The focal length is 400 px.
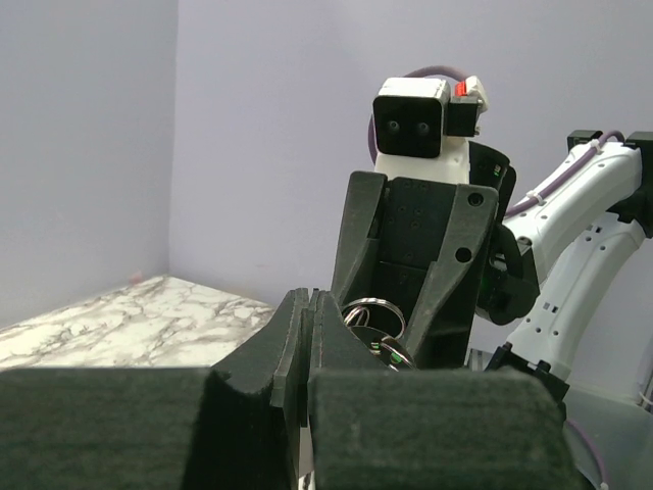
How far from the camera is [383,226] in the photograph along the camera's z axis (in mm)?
235

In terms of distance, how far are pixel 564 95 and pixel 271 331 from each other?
0.748m

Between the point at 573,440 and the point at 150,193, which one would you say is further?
the point at 150,193

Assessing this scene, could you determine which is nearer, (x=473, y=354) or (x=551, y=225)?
(x=551, y=225)

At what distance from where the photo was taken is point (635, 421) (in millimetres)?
637

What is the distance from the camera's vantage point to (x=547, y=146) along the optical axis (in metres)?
0.686

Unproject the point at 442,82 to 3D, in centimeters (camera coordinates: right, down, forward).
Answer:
(6.5, -9.7, 23.0)

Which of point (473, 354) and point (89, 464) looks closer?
point (89, 464)

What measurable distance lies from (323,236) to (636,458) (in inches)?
24.46

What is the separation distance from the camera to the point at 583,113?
2.165 feet

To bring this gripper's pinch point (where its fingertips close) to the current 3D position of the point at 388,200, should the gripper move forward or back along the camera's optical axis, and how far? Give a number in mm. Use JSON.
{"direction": "forward", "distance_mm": 86}

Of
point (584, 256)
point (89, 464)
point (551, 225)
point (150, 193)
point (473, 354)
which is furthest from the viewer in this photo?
point (150, 193)

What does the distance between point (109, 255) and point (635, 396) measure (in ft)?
3.400

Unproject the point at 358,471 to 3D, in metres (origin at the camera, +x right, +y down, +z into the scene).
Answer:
(0.002, 0.016, 0.029)

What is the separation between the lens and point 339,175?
2.693 ft

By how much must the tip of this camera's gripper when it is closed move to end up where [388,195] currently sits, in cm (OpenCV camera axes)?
(4.1, -5.1, 8.6)

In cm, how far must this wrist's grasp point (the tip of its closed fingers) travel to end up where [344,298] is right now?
4.6

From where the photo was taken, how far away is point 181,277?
1008 millimetres

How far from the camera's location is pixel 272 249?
0.904m

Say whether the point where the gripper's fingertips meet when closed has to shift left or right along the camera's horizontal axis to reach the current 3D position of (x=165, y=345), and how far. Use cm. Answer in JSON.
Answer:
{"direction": "left", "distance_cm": 26.9}

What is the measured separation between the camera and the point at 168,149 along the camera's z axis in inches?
36.50

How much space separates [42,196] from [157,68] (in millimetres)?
361

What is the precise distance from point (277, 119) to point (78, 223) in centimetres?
43.7

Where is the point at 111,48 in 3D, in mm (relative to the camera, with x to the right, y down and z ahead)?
(-403, -372, 729)

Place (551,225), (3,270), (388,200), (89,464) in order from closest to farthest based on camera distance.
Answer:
1. (89,464)
2. (388,200)
3. (551,225)
4. (3,270)

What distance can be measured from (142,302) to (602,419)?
2.801 feet

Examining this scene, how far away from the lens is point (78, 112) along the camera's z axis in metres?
0.698
